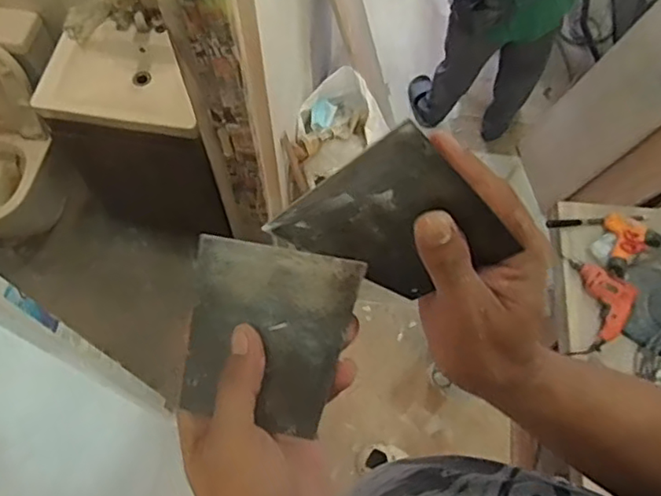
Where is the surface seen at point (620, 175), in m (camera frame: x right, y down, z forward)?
(1.080, -0.275, 2.287)

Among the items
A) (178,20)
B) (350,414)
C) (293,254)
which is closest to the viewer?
(293,254)

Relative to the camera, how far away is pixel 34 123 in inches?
84.31

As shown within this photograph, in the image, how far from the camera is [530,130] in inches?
98.23

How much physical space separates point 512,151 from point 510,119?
0.15 meters

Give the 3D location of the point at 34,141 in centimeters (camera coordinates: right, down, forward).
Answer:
(-113.0, -40.9, 218.4)

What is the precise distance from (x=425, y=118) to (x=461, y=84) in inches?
12.27

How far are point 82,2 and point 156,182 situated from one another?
72.2 cm

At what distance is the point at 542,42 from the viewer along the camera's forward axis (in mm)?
2056

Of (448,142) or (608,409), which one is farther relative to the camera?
(608,409)

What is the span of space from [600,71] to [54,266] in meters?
2.25

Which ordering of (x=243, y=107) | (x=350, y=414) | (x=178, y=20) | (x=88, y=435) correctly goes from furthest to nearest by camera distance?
(x=350, y=414)
(x=243, y=107)
(x=178, y=20)
(x=88, y=435)

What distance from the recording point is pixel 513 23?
1898mm

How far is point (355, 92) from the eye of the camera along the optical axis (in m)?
1.85

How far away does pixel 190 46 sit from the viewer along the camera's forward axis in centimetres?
120.7

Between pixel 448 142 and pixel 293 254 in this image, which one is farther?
pixel 293 254

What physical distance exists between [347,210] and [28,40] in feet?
6.88

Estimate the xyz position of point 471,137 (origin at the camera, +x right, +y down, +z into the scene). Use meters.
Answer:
(0.609, -0.486, 2.607)

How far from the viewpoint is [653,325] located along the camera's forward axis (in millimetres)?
1738

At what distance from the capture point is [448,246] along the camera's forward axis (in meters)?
0.29

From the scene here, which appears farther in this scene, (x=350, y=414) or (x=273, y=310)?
(x=350, y=414)

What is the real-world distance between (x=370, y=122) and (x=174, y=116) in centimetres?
66.7

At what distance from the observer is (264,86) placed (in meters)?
1.35
